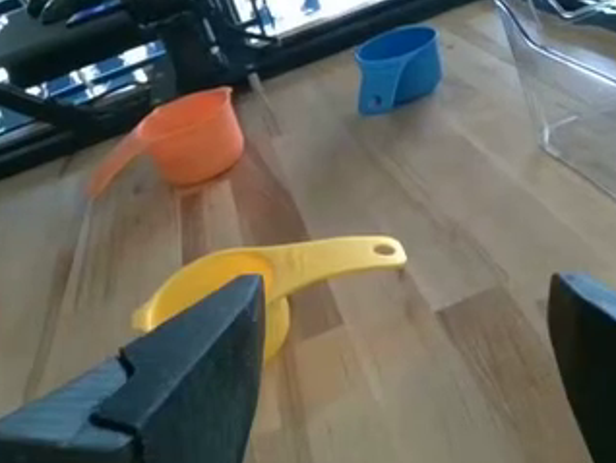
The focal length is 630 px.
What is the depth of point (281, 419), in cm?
29.1
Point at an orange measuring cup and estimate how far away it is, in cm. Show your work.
Position in the image: (190, 134)
Edges: (103, 161), (239, 127)
Size in pixels = √((239 - 103)² + (161 - 127)²) = 140 px
True size ≈ 11.4 cm
Distance from the camera = focal length · true size / size in pixels = 630 · 11.4 / 140 = 51.3 cm
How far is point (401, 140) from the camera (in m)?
0.497
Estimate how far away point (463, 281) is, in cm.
33.6
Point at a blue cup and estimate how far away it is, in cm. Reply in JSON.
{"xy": [396, 47], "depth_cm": 56.6}
